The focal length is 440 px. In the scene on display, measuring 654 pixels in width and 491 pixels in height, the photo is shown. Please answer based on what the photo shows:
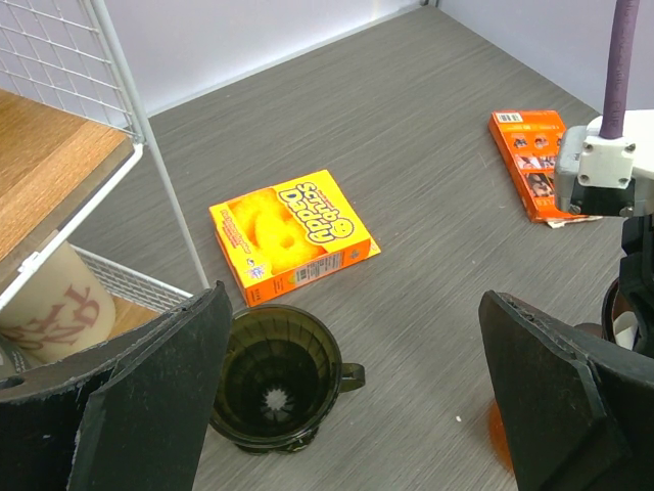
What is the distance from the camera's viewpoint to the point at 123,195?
51.5 centimetres

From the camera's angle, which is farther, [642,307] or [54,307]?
[54,307]

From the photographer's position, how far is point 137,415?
9.0cm

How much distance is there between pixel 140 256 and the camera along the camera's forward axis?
1.549ft

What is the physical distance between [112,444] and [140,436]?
0.010 meters

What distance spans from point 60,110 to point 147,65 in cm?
39.6

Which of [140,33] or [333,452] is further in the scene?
[140,33]

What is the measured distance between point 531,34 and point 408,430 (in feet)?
2.149

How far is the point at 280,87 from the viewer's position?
633mm

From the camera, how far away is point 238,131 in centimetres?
58.0

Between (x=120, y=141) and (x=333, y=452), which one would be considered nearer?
(x=120, y=141)

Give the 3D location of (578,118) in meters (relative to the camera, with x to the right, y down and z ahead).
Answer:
(0.382, -0.193, 0.634)

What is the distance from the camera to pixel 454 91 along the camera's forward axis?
65.2 cm

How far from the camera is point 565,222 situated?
0.513 m

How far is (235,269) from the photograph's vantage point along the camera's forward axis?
1.387 feet

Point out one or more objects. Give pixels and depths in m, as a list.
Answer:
- empty dark dripper [276,378]: 0.394 m
- orange box [292,246]: 0.439 m

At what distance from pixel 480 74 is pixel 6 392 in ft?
2.422

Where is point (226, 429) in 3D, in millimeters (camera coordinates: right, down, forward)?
(-68, 126, 310)
